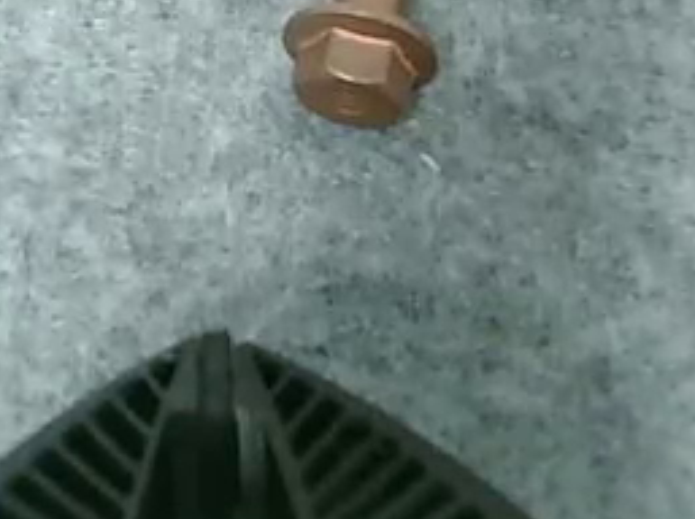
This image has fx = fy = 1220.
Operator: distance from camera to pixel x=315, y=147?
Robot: 168 millimetres
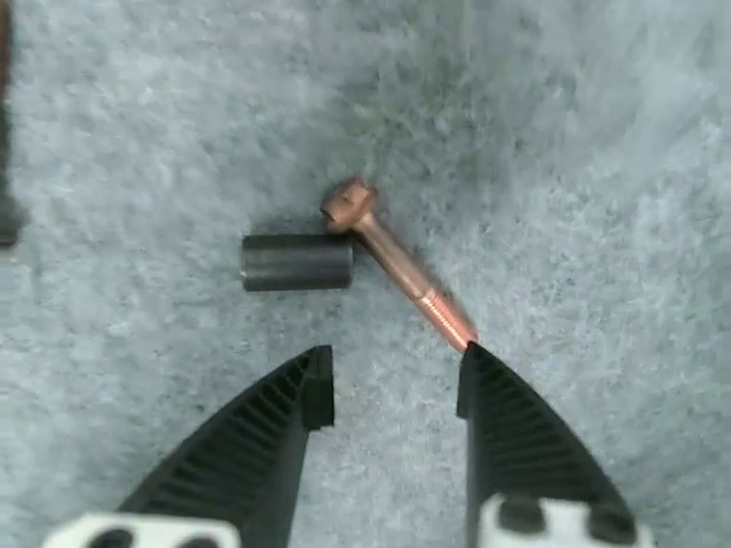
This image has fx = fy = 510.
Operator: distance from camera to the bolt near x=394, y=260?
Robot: 171 millimetres
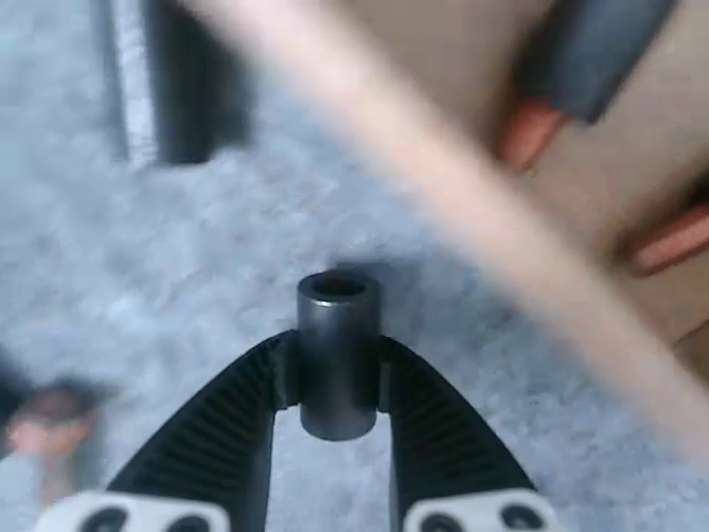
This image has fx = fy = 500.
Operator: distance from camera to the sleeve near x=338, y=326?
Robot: 102 millimetres
